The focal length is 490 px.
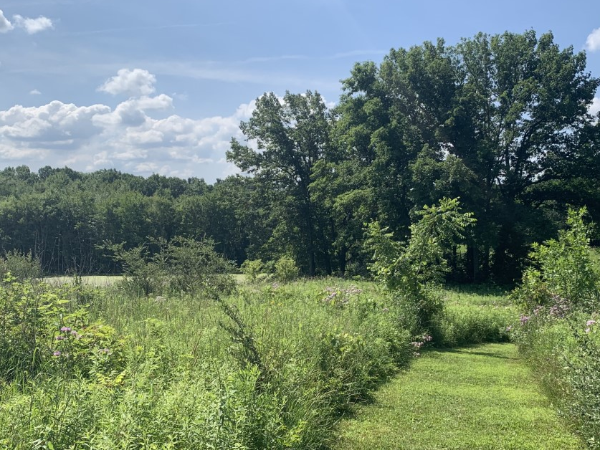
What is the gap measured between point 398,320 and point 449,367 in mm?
1807

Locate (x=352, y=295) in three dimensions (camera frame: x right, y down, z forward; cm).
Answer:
(126, 167, 1149)

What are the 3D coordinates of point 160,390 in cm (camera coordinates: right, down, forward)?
(-117, 141, 426)

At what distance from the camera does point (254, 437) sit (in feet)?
13.5

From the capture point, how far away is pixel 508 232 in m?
28.1

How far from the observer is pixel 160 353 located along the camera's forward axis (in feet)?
18.0

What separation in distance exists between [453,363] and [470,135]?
22.4 meters

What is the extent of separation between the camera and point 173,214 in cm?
5439

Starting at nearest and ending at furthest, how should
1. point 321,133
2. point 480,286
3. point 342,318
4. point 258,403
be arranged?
point 258,403
point 342,318
point 480,286
point 321,133

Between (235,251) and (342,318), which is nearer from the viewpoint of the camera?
(342,318)

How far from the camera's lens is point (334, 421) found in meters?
5.78

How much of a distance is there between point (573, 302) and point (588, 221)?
19780 mm

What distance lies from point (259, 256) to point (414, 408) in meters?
35.5

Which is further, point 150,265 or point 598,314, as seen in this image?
point 150,265

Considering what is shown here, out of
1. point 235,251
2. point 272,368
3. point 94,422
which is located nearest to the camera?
point 94,422

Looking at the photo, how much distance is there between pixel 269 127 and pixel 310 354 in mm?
31347

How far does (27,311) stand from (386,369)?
517cm

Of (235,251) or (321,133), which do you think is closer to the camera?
(321,133)

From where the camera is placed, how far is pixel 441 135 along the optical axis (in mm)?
28397

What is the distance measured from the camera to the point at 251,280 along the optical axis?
17.4 m

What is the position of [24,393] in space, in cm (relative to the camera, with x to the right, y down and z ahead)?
(-225, 138, 421)

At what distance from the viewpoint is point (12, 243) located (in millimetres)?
38483

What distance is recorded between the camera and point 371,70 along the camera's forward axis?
3117 cm
